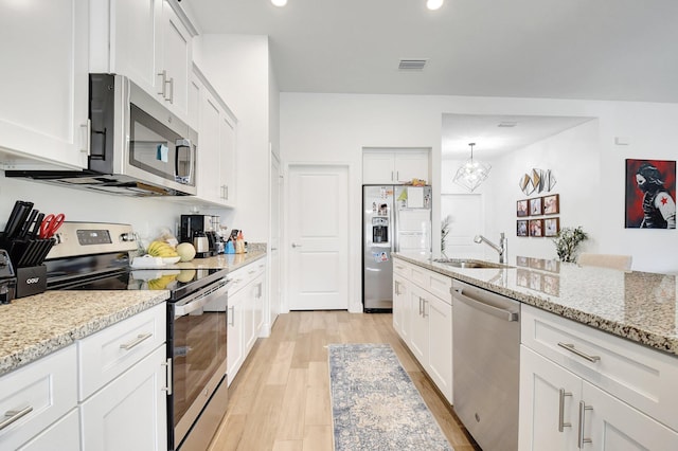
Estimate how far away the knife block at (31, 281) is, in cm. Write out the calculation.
Edges: (31, 266), (31, 296)
True span across the view ≈ 9.4 cm
Span in the image = 296 - 266 = 30 px
Focal length ≈ 320 px
Distance = focal length × true span / span in the image = 320 × 9.4 / 30 = 100.3 cm
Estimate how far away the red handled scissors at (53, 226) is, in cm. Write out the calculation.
Edges: (58, 213), (43, 238)
True span across the view ≈ 11.3 cm
Span in the image = √((58 - 43)² + (238 - 213)²) = 29 px
Distance = focal length × true span / span in the image = 320 × 11.3 / 29 = 124.7 cm
